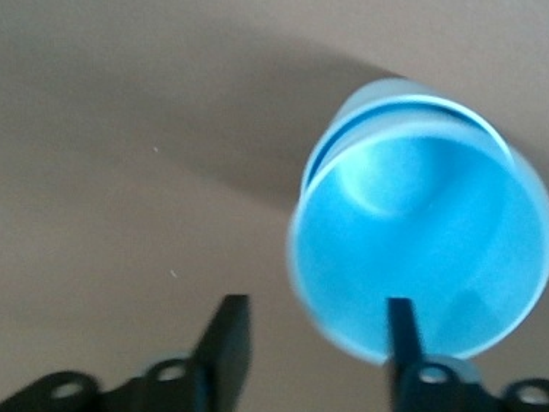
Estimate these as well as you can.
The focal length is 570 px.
(1) Robot, how far are your fingertips from the paler blue cup at 421,208? Reply in plain English.
Solution: Measured from the fingertips, the paler blue cup at 421,208 is 12.4 centimetres away.
